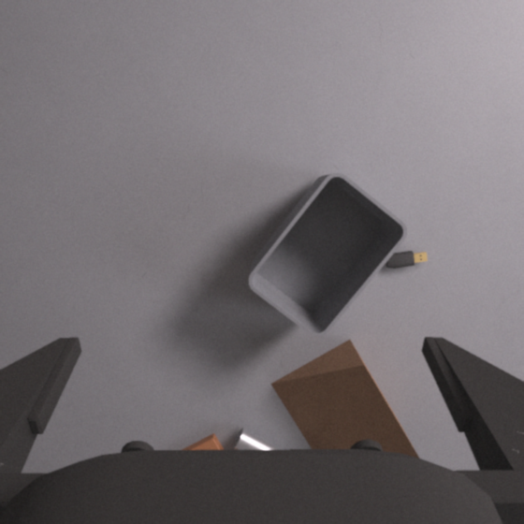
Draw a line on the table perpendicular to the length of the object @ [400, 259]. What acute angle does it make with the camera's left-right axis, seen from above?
78 deg.

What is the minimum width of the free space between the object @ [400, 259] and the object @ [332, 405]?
3 inches.

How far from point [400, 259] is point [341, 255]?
2 inches.

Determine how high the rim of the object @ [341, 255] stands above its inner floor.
3 inches.

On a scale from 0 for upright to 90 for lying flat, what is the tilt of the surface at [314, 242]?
90 deg.

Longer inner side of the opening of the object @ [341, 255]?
4 inches.

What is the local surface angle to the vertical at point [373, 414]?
53 deg.

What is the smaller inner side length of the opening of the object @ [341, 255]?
3 inches.

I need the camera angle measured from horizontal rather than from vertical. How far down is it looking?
81 deg.

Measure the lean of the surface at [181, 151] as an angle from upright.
90 deg.

